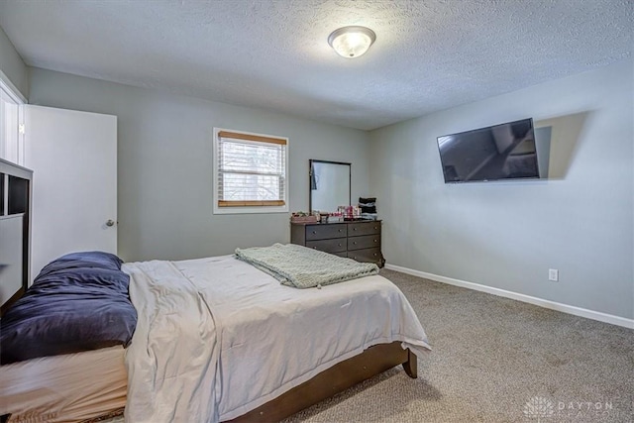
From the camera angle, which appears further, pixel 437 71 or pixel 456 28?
pixel 437 71

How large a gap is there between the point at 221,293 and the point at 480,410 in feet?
5.19

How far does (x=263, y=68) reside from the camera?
9.34 ft

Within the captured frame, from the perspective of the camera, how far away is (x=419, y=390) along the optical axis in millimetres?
1796

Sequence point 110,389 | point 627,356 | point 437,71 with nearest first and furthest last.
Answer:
point 110,389 < point 627,356 < point 437,71

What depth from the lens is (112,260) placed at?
2.29 m

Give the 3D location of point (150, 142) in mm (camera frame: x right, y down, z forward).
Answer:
(-1908, -792, 3393)

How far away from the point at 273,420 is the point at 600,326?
3.10 m

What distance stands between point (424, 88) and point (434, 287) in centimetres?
251

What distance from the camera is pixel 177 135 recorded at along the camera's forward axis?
11.7ft

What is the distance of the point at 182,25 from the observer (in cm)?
215

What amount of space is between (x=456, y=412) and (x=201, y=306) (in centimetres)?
148

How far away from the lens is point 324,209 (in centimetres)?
481

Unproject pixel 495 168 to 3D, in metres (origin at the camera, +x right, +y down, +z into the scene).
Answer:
(2.09, -0.50, 3.48)

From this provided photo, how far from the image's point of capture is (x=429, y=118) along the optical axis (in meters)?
4.37

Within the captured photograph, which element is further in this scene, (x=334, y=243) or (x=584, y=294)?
(x=334, y=243)

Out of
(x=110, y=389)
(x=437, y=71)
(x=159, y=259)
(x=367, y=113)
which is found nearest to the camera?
(x=110, y=389)

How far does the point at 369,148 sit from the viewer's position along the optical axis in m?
5.38

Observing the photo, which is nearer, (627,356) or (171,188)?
(627,356)

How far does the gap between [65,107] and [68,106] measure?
1.1 inches

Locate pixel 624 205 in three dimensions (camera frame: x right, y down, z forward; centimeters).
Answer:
(283, -5, 273)

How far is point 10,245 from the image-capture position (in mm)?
1476

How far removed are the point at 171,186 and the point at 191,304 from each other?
2398mm
